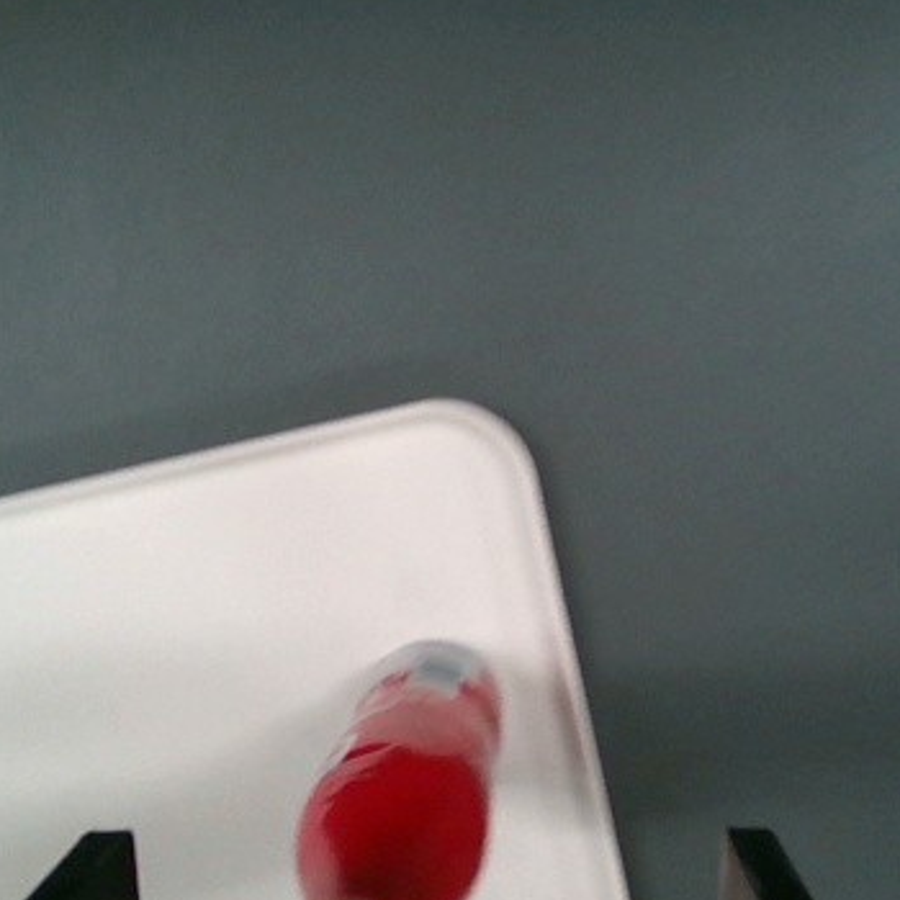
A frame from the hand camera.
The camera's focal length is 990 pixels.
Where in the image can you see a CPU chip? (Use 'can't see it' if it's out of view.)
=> can't see it
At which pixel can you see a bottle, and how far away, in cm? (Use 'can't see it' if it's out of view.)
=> x=389, y=867, 19.1 cm
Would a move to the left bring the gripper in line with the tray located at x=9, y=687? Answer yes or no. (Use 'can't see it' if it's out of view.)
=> yes
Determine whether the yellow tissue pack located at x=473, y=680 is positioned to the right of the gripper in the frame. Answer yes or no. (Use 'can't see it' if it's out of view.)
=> can't see it
